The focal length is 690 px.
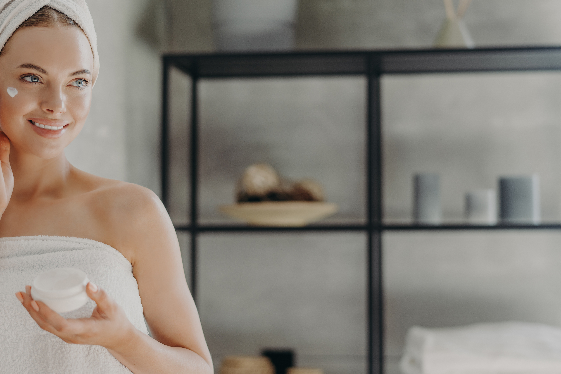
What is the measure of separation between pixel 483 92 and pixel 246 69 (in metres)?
0.62

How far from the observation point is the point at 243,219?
1631mm

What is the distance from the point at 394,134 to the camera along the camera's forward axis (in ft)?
5.97

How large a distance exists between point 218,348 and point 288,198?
20.2 inches

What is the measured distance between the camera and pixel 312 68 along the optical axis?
1.74 metres

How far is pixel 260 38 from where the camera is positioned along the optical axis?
1658 mm

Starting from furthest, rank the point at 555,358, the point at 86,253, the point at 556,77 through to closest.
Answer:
the point at 556,77 > the point at 555,358 > the point at 86,253

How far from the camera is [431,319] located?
1.78 m

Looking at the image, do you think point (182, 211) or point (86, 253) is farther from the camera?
point (182, 211)

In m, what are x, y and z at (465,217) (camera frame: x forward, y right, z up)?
(1.67, 0.45, -0.07)

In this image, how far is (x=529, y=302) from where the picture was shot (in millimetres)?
1753

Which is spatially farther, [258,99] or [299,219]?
[258,99]

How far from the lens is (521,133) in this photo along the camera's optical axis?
1774mm

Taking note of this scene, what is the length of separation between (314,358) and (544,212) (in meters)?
0.70

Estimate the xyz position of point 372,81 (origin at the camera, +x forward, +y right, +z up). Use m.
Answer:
(1.60, 0.21, 0.24)

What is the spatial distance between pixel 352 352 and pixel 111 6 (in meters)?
1.04

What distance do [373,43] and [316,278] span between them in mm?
643

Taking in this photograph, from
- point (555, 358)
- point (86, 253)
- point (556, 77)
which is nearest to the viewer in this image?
point (86, 253)

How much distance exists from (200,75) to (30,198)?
107 cm

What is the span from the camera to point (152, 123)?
1.76 metres

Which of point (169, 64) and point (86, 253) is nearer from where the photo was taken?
point (86, 253)

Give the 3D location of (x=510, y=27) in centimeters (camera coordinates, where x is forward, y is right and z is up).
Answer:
(180, 60, 42)

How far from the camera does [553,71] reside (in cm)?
175
